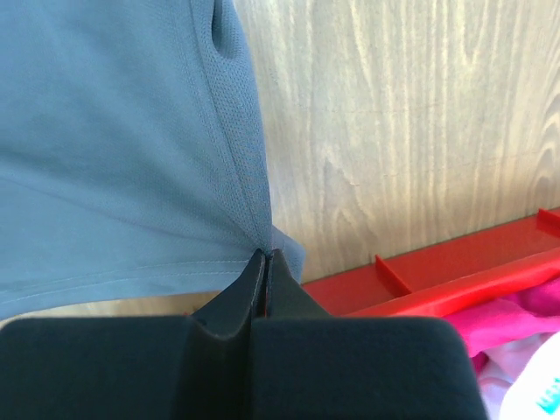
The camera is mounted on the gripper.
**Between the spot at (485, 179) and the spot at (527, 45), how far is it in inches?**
Around 3.8 in.

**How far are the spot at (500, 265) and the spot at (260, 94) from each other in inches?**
Around 7.2 in.

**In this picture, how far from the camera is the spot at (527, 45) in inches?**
Around 9.1 in.

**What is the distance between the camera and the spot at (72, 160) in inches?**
Around 7.6 in.

